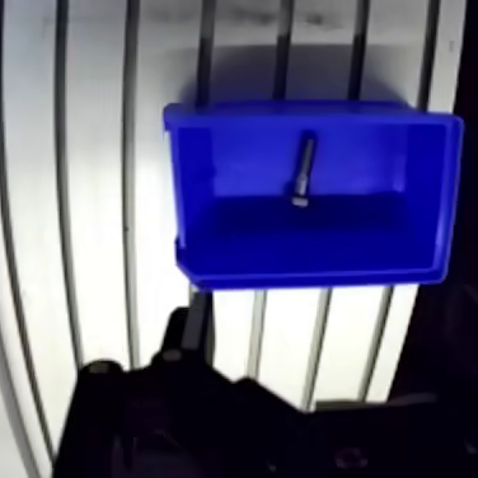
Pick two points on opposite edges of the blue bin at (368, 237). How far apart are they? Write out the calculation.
True size: about 17.1 cm
Edge pixels: (175, 197), (456, 190)
Apparent size = sqrt((456 - 175)^2 + (197 - 190)^2) = 281 px
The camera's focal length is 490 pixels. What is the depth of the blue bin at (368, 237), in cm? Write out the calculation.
Distance = focal length * true size / apparent size = 490 * 17.1 / 281 = 29.8 cm
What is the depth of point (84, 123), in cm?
31.5
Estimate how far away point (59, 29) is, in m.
0.29
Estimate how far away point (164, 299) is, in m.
0.37
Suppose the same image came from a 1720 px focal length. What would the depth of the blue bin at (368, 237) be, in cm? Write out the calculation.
Distance = focal length * true size / apparent size = 1720 * 17.1 / 281 = 104.7 cm
